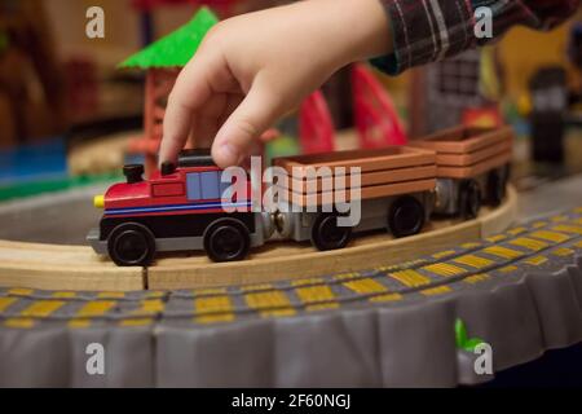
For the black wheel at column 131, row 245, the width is 21 mm.
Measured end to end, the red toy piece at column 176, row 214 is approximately 71 mm.
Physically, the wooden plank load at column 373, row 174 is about 74 mm in length.
